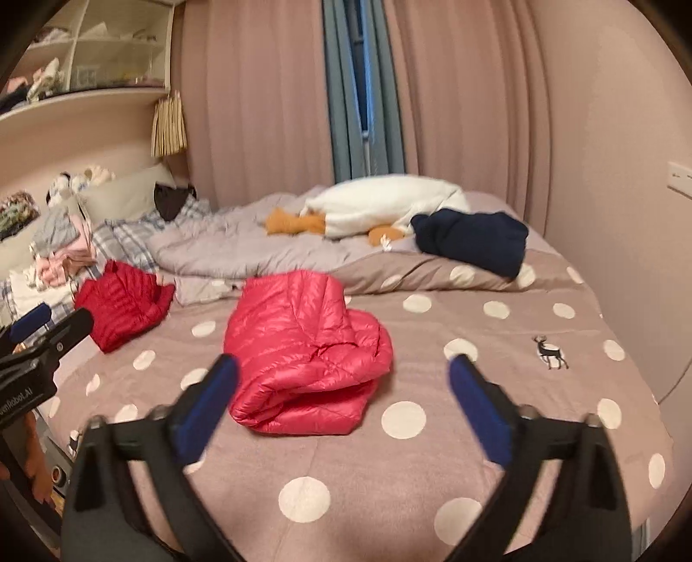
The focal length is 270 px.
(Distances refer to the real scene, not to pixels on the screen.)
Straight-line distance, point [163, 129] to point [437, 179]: 168.1 cm.
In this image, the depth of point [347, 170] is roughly 129.0 cm.
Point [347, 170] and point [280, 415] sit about 124.2 cm from each other.
